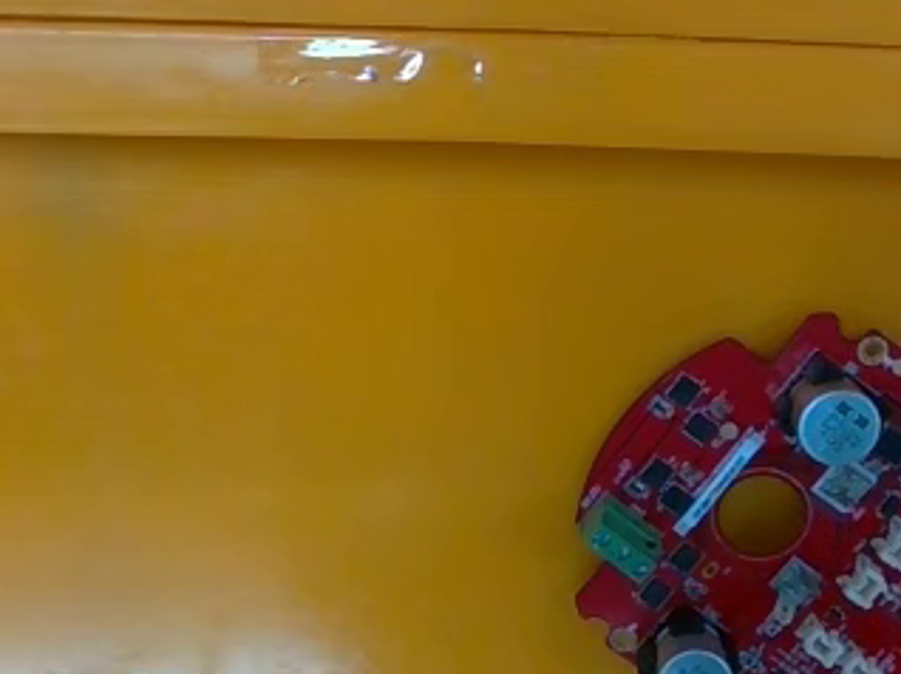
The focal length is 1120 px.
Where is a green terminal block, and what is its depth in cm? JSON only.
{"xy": [613, 530], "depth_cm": 23.1}
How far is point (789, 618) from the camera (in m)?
0.24
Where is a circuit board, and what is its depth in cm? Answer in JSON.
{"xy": [891, 550], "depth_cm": 23.4}
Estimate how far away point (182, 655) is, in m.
0.26
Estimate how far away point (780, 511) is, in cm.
24.4
